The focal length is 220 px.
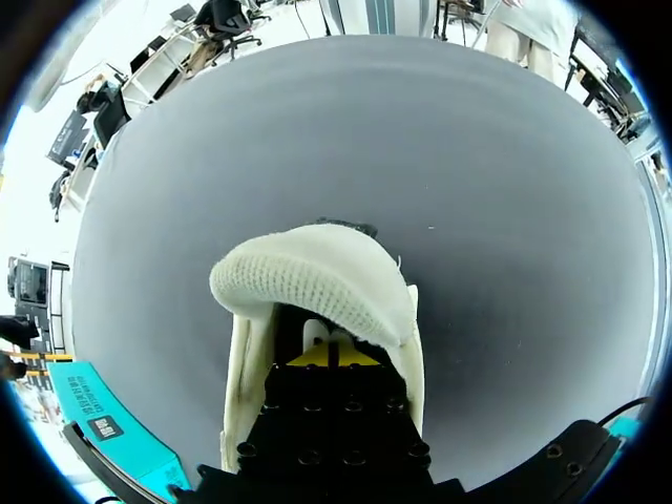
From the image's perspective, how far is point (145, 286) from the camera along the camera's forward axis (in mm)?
193

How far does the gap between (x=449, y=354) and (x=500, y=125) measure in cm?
23.4

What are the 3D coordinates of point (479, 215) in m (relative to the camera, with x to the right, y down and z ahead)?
(0.115, -0.033, 0.147)

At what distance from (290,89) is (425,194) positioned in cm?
20.4

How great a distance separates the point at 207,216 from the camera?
7.47 inches

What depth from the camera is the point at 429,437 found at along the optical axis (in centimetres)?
12.0

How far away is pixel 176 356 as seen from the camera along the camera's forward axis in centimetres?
16.8

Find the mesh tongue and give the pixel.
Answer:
[316, 289]

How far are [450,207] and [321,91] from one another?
0.610ft

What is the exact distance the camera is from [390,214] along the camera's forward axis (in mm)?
159

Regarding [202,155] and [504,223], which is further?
[202,155]

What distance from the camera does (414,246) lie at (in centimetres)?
15.2

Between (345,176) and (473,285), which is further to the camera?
(345,176)

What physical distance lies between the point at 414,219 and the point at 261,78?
290 mm

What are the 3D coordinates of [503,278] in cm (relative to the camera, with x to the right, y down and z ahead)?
(13.1, 1.6, 13.4)

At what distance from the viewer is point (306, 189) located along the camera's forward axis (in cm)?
17.5

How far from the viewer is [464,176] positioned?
0.154 meters

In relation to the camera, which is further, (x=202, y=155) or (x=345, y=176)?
(x=202, y=155)
